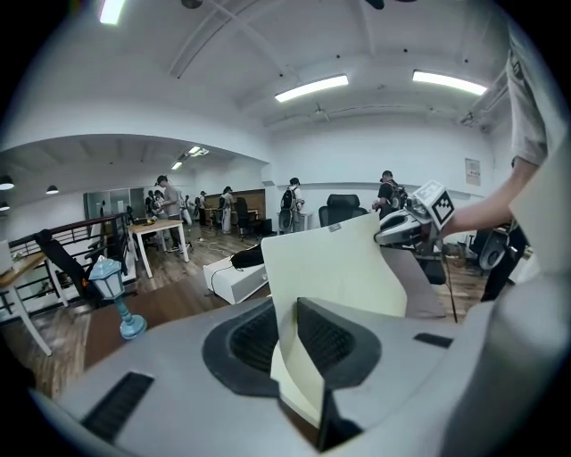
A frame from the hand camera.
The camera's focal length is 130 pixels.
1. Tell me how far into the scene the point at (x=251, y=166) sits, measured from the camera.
3.82 metres
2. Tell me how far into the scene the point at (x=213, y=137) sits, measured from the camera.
2.09 metres
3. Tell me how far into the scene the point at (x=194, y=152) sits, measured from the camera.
3.41 metres
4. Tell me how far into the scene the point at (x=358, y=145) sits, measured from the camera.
2.43 metres
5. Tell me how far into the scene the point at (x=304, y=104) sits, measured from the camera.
2.32 metres
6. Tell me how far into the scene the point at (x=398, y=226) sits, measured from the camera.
0.24 metres
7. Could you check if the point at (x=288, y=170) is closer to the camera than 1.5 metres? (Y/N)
N
